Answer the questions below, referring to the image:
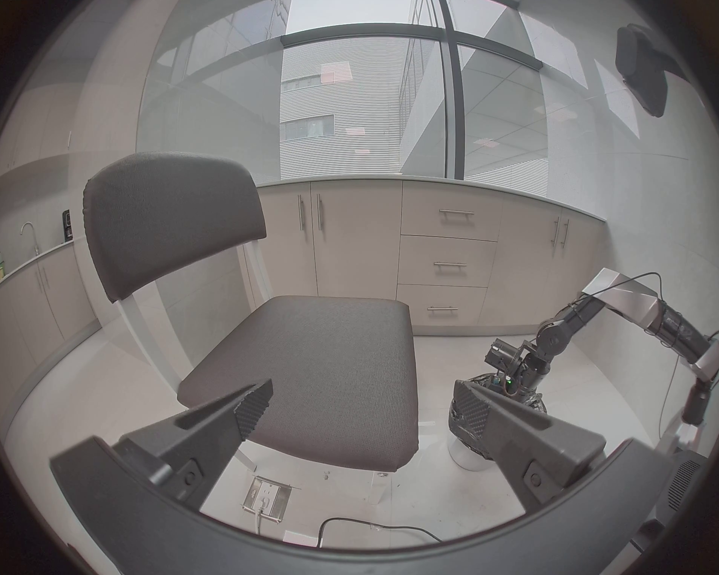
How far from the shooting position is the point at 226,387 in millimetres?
234

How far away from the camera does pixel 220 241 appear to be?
0.327 metres

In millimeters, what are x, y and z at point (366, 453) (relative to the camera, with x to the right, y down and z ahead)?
(7, 173, 164)

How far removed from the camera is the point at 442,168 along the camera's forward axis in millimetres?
1138

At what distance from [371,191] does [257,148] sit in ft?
2.585

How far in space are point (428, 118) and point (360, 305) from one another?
1360 millimetres

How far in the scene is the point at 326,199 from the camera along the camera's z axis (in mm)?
752

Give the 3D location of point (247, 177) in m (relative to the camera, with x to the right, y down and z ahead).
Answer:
(-0.266, -0.263, 0.388)

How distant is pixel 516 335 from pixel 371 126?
162.5cm

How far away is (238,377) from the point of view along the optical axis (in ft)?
0.828

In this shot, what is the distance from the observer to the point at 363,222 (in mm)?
781

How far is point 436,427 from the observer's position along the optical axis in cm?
56.2

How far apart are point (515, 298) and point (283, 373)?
3.591 feet

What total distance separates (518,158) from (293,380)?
1711mm

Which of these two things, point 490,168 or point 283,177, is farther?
point 283,177

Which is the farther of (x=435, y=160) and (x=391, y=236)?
(x=435, y=160)

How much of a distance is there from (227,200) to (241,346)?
294 mm

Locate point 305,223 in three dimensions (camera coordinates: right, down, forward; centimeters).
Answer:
(-23.2, -27.4, 79.7)

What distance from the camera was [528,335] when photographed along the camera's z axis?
97.9cm

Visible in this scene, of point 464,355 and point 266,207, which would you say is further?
point 464,355

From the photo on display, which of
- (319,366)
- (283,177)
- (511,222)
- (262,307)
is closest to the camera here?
(319,366)

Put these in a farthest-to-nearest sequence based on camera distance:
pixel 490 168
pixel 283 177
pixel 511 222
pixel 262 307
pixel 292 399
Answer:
pixel 283 177 > pixel 490 168 > pixel 511 222 > pixel 262 307 > pixel 292 399

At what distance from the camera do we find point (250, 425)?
0.070 meters
